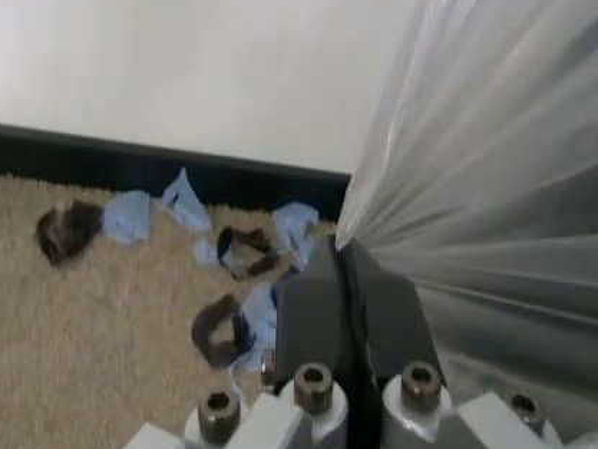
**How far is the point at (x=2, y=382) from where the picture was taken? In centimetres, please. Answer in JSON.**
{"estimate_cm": 38.6}

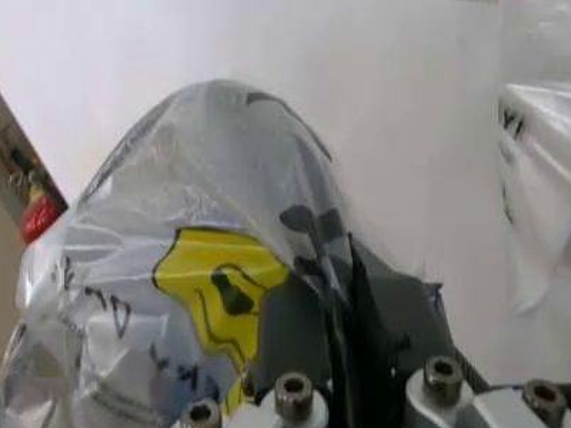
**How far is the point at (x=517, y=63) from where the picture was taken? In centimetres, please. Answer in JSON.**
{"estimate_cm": 35.4}

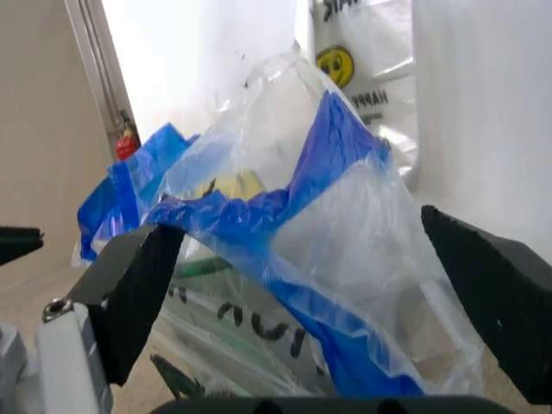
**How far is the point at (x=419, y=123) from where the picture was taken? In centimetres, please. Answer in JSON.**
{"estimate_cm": 44.2}

